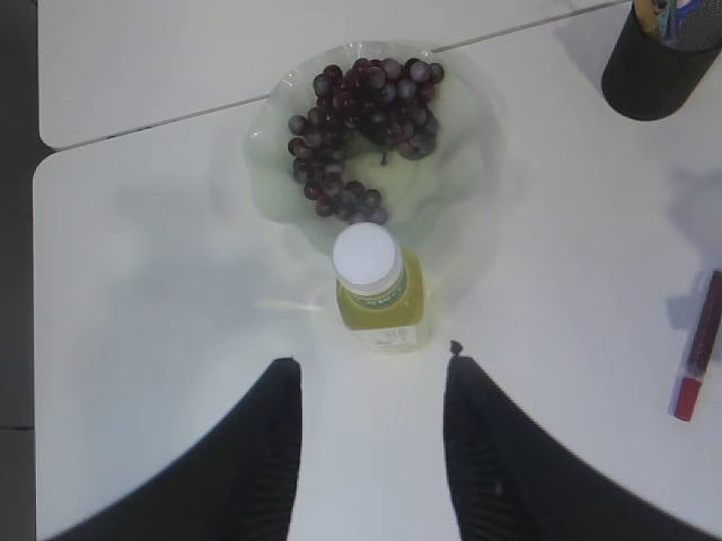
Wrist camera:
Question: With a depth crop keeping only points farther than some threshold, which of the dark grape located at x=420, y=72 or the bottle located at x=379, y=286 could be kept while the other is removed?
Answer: the dark grape

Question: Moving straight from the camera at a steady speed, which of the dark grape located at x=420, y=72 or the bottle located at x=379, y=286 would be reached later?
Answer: the dark grape

